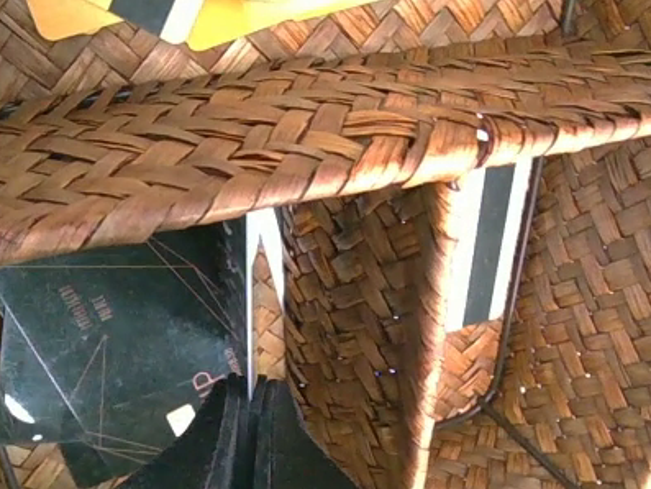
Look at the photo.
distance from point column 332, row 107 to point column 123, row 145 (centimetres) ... 4.4
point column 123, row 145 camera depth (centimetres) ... 11.9
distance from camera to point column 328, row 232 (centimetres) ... 16.5
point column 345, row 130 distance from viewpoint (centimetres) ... 12.3
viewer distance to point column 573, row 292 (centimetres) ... 22.3
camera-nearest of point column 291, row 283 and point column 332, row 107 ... point column 332, row 107
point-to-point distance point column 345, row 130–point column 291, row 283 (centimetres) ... 8.5
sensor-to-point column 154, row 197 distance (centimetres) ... 9.6
